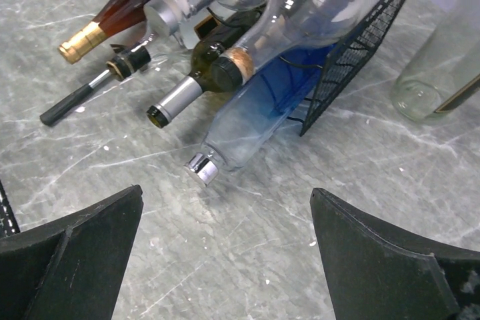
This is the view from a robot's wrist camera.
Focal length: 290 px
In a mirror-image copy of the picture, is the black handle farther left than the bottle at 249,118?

no

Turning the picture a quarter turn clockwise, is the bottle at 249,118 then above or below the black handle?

below

